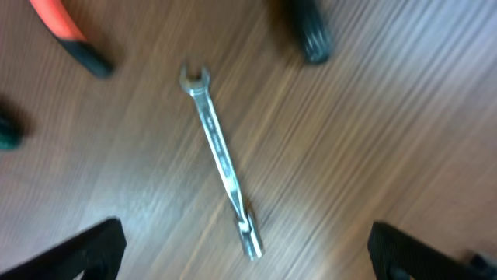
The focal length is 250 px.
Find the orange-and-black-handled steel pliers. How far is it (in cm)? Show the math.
Pixel: (63, 34)
Edges: (61, 44), (79, 30)
Apparent size = √((79 - 61)² + (44 - 30)²) = 23 px
Real size ≈ 1.3 cm
Depth = focal length × real size / apparent size = 250 × 1.3 / 23 = 14.1 cm
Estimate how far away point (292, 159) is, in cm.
19.1
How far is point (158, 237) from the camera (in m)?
0.208
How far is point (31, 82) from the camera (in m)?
0.167
